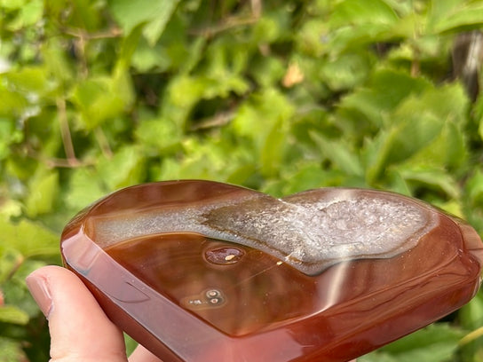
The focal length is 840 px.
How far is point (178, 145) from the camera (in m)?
0.446
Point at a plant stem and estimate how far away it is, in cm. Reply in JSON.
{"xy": [481, 331], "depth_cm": 37.1}
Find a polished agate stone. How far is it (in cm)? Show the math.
Position in the image: (267, 277)
Endpoints: (65, 263), (480, 277)
Span in pixels = √((480 − 65)² + (277 − 263)²) = 415 px
Physical span ≈ 13.0 cm
Depth = focal length × physical span ÷ span in pixels = 840 × 13.0 ÷ 415 = 26.3 cm
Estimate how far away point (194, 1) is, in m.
0.480
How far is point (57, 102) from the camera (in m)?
0.454
